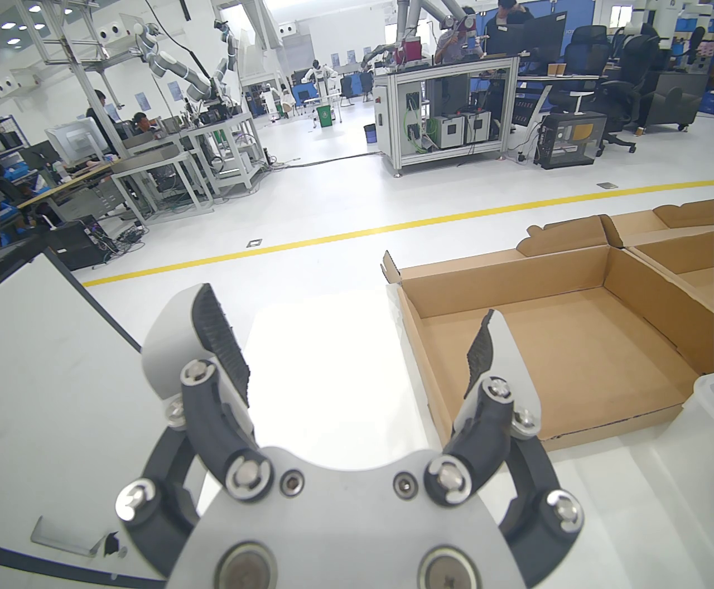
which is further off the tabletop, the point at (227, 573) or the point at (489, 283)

The point at (227, 573)

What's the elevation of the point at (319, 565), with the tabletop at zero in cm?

~24 cm

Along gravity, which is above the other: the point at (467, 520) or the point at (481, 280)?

The point at (467, 520)

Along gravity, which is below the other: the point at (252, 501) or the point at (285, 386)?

The point at (285, 386)

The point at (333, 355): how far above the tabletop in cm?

~0 cm

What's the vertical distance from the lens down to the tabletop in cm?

~30 cm

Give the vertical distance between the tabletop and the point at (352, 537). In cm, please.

~24 cm

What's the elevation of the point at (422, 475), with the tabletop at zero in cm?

~23 cm

